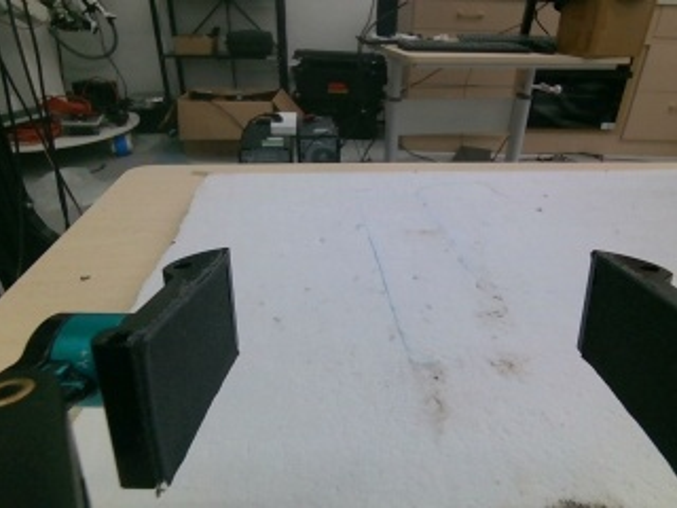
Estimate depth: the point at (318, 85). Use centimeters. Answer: 276.7
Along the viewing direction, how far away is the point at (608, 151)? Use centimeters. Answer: 270.9
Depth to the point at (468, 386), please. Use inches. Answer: 7.7
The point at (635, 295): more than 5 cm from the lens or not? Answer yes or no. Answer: Yes
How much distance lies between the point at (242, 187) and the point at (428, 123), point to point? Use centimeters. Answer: 166.7
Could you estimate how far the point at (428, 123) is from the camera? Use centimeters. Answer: 192.8
